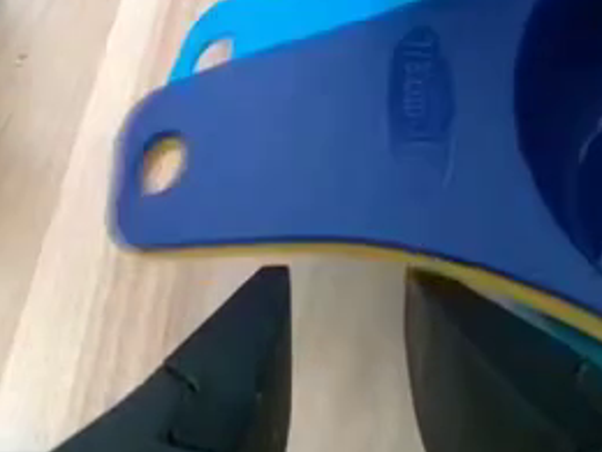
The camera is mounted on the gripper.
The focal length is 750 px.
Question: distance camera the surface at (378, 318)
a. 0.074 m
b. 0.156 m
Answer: b

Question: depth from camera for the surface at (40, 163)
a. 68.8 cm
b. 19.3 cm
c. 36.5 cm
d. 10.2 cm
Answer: b

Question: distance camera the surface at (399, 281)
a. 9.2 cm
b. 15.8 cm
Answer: b

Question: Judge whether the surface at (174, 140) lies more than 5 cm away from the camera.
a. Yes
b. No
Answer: a

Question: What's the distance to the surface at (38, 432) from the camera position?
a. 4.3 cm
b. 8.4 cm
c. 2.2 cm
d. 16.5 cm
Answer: d

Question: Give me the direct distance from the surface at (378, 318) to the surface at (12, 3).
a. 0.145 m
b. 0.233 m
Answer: a

